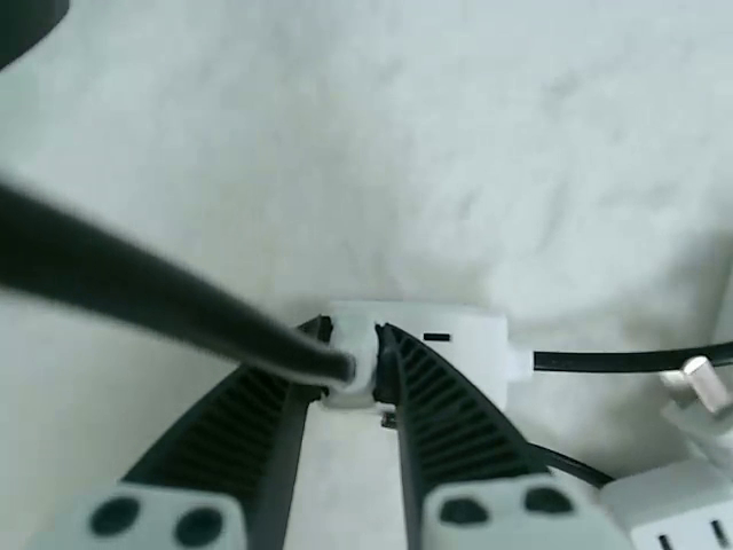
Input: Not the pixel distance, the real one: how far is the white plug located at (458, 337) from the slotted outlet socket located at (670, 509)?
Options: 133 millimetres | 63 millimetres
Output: 63 millimetres
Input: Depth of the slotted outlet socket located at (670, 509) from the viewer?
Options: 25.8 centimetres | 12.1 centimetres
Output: 12.1 centimetres
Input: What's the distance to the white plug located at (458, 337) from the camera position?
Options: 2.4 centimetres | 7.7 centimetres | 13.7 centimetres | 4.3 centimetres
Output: 13.7 centimetres
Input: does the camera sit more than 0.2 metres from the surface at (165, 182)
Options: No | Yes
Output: No
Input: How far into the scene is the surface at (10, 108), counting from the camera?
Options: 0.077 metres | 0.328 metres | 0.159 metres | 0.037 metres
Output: 0.159 metres
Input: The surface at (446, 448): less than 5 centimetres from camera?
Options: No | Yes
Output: No
